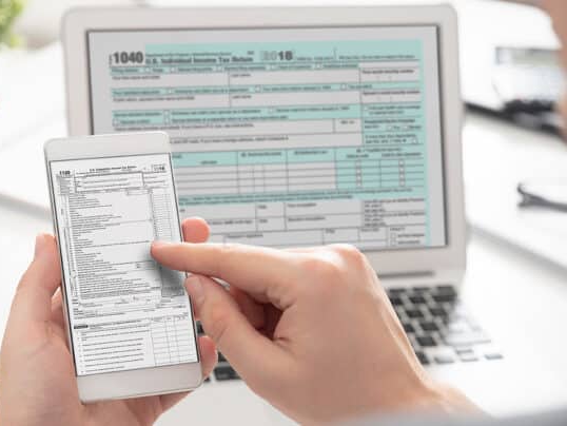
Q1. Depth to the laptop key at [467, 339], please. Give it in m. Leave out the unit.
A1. 0.848

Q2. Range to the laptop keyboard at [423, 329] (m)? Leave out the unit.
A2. 0.846

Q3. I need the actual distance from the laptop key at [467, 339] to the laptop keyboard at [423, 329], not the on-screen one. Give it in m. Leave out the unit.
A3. 0.030

